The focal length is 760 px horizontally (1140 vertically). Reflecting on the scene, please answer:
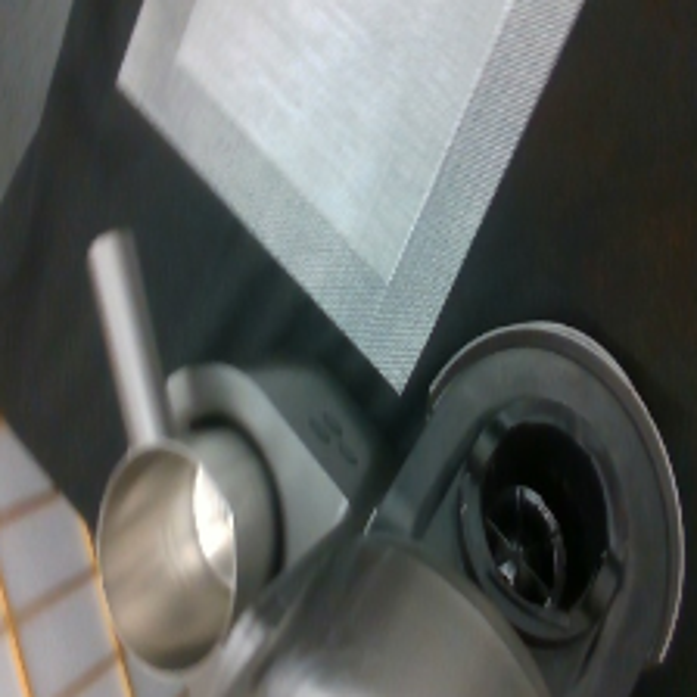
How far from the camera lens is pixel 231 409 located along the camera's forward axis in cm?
48.1

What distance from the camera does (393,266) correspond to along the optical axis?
0.582m

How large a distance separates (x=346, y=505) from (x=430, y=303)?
0.157 m

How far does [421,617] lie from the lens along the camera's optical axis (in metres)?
0.210

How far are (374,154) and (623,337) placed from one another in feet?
0.664

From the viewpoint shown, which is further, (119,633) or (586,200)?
(586,200)

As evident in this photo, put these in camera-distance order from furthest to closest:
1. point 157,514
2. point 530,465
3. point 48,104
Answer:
point 48,104 → point 157,514 → point 530,465

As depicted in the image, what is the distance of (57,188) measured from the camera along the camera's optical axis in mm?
689

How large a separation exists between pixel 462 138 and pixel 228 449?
0.233 m

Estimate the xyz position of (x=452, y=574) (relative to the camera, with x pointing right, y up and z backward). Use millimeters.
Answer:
(27, -43, -219)

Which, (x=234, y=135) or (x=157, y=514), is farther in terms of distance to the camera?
(x=234, y=135)

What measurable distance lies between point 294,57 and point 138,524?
0.272 m

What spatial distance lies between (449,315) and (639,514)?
0.956 feet

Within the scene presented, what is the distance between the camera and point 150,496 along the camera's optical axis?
48.7cm

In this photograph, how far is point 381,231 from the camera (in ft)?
1.920

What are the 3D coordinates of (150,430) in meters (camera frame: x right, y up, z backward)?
(-0.122, -0.032, -0.448)

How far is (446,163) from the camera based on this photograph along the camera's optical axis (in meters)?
0.566

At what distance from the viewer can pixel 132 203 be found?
0.662m

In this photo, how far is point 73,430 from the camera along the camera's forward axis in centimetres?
69.5

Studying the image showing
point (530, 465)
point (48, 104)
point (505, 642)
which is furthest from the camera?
point (48, 104)

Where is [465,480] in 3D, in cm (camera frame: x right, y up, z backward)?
(3.9, -3.2, -27.9)

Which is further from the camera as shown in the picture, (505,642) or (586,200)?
(586,200)

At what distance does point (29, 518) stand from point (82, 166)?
268 mm
